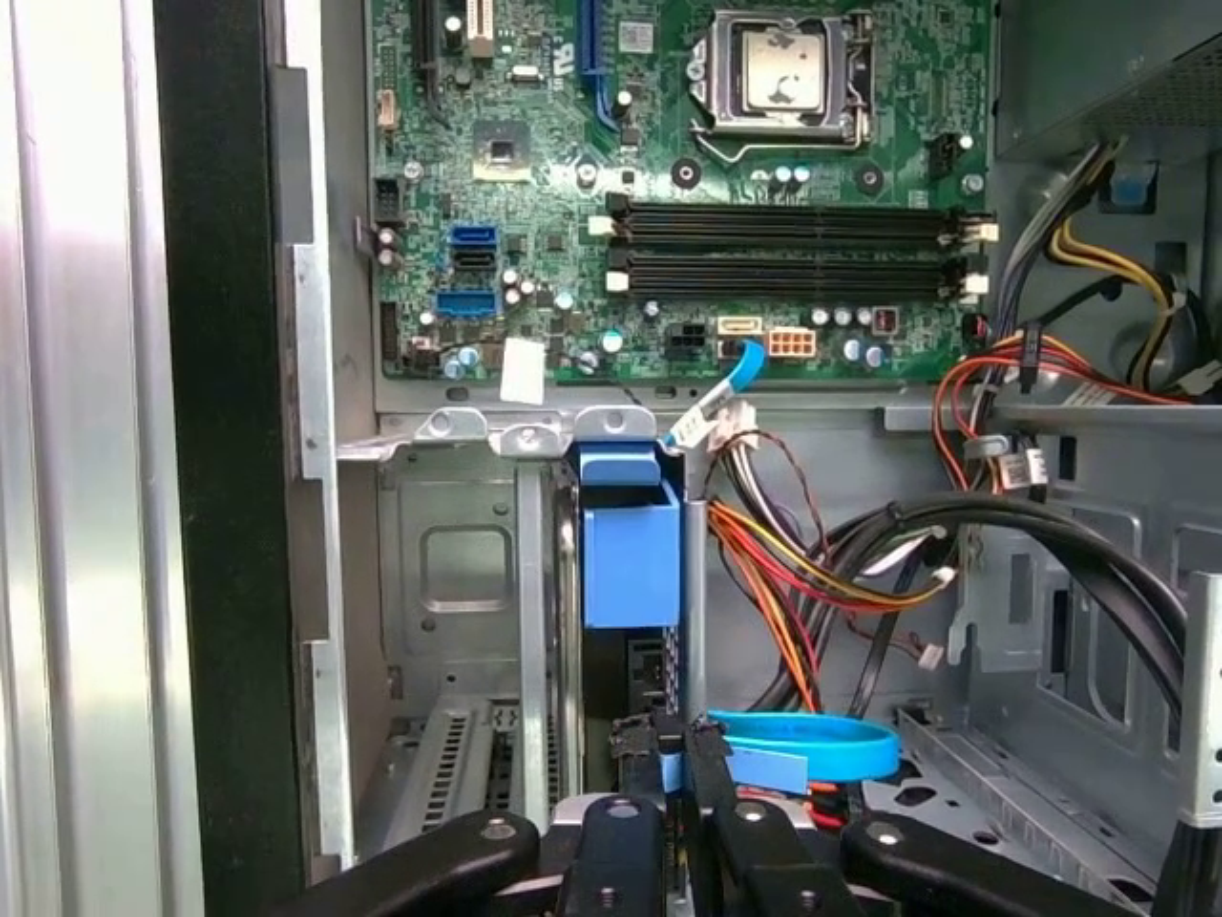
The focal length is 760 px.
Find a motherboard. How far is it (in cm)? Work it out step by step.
Position in the image: (634, 186)
Opposite edges: (373, 191), (984, 191)
Size in the image = 984 - 373 = 611 px
Real size ≈ 24.5 cm
Depth = focal length × real size / size in the image = 760 × 24.5 / 611 = 30.5 cm
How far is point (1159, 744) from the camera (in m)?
0.229
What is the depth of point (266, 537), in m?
0.142
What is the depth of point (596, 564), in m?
0.165
